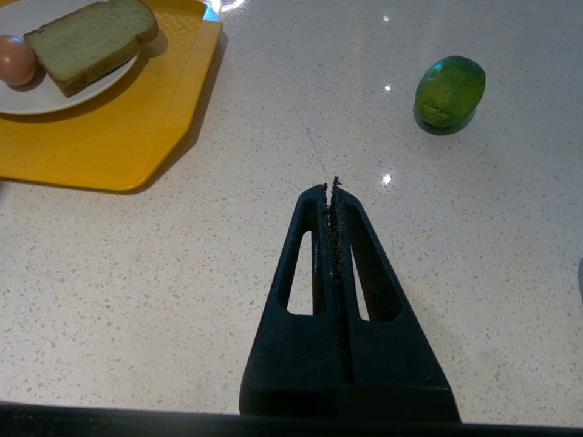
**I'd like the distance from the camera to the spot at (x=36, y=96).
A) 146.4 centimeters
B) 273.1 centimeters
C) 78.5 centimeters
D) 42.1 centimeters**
D) 42.1 centimeters

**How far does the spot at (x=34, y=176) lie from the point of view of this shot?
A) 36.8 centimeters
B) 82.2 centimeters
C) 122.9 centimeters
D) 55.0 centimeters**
A) 36.8 centimeters

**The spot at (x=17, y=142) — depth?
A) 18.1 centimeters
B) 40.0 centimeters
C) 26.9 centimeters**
B) 40.0 centimeters

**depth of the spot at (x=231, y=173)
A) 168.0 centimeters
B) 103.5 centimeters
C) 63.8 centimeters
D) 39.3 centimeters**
D) 39.3 centimeters

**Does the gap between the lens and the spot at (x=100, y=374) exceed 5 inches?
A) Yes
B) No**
A) Yes

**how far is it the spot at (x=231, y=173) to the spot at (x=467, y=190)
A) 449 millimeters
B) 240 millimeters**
B) 240 millimeters

